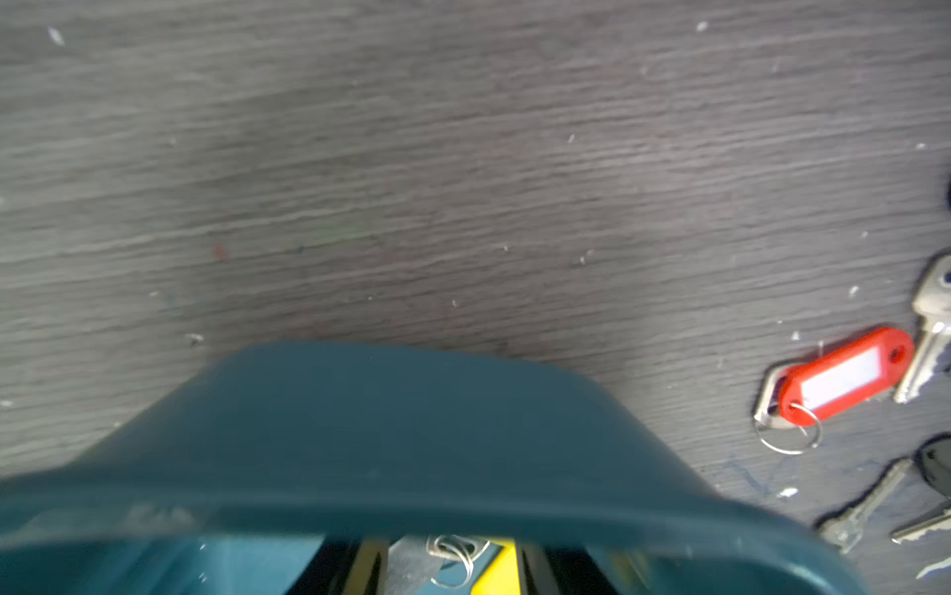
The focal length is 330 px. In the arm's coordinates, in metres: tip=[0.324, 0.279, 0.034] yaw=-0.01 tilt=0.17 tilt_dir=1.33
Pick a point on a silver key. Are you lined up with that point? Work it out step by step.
Silver key: pixel (843, 527)
Going straight down, the gripper lands at: (461, 438)
Gap right in the picture: about 0.158 m
Gap up in the picture: about -0.045 m
Picture right, in the arm's axes = (cos(yaw), sin(yaw)) = (cos(-0.01), sin(-0.01)) = (1.000, -0.010)
Picture up, in the arm's axes = (-sin(yaw), cos(yaw)) = (0.010, 1.000)
Move = gap right * picture right + gap up * picture up = 0.158 * (1.000, -0.010) + (-0.045) * (0.010, 1.000) = (0.158, -0.047) m
Goal = tip + move = (0.324, 0.279) + (0.158, -0.047) = (0.482, 0.232) m
Distance to move = sqrt(0.158^2 + (-0.047)^2) = 0.165 m
Lined up (within 0.02 m)? 0.165 >= 0.02, so no
